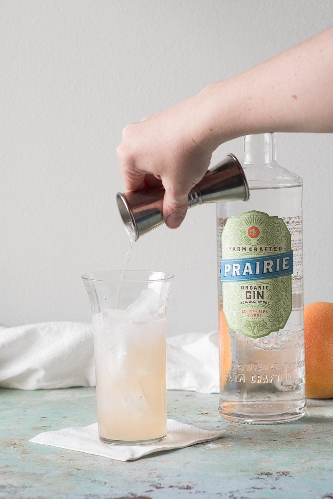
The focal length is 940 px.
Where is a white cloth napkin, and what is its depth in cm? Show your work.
Pixel: (123, 452)
Endpoints: (32, 441), (222, 432)
Span in pixels = √((222 - 32)² + (441 - 432)²) = 190 px
Actual span ≈ 16.7 cm
Depth = focal length × actual span / span in pixels = 940 × 16.7 / 190 = 82.6 cm
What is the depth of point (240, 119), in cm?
73.7
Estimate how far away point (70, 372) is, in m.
1.05
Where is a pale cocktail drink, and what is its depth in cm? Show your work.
Pixel: (132, 370)
Endpoints: (129, 440), (144, 291)
Span in pixels = √((144 - 129)² + (440 - 291)²) = 150 px
Actual span ≈ 12.9 cm
Depth = focal length × actual span / span in pixels = 940 × 12.9 / 150 = 80.8 cm
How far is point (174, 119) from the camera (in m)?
0.77
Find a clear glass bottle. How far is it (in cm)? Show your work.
Pixel: (262, 292)
Endpoints: (260, 422), (262, 135)
Span in pixels = √((262 - 260)² + (422 - 135)²) = 287 px
Actual span ≈ 27.3 cm
Depth = focal length × actual span / span in pixels = 940 × 27.3 / 287 = 89.4 cm
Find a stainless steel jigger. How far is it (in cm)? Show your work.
Pixel: (205, 191)
Endpoints: (122, 218), (244, 175)
Span in pixels = √((244 - 122)² + (218 - 175)²) = 129 px
Actual span ≈ 11.4 cm
Depth = focal length × actual span / span in pixels = 940 × 11.4 / 129 = 83.1 cm
